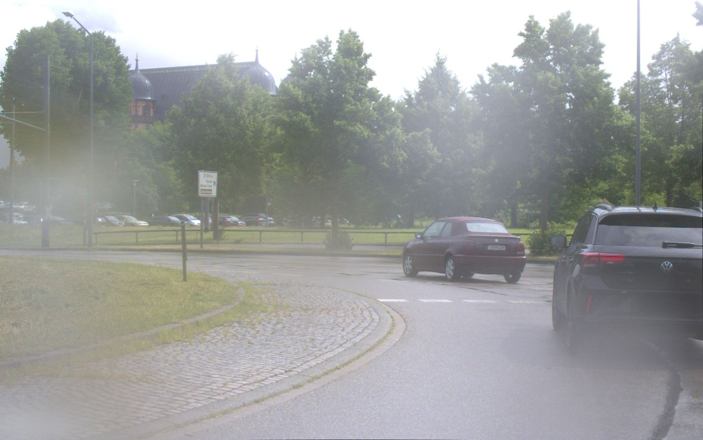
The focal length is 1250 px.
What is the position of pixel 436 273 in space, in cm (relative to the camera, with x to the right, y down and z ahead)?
(203, 134, 2925)

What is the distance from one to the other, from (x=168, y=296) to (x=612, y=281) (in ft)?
21.4

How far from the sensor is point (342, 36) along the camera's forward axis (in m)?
54.1

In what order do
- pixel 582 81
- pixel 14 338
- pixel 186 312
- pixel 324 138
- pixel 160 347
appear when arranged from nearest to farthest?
1. pixel 14 338
2. pixel 160 347
3. pixel 186 312
4. pixel 582 81
5. pixel 324 138

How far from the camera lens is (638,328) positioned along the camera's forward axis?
39.8ft

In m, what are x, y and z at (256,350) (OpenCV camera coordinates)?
(-0.87, 1.26, 11.81)

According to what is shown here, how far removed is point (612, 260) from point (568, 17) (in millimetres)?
36013

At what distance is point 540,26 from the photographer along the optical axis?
46.5m

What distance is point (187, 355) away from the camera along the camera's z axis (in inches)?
441

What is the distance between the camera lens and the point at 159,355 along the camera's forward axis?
11374 mm

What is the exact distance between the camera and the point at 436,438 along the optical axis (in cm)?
797

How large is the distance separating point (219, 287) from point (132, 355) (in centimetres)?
673

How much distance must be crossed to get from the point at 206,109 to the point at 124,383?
5588 cm

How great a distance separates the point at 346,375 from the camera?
1076cm

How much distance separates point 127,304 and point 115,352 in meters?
4.16

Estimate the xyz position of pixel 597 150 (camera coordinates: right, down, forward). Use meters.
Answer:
(9.36, -2.42, 47.39)

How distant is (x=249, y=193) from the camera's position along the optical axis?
6712cm

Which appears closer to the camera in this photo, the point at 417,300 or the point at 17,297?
the point at 17,297

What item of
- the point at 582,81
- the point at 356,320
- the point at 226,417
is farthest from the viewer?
the point at 582,81

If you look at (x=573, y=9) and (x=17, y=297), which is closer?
(x=17, y=297)

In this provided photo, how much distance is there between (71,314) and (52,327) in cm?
172

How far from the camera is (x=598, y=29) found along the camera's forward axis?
152ft

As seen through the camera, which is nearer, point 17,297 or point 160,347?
point 160,347
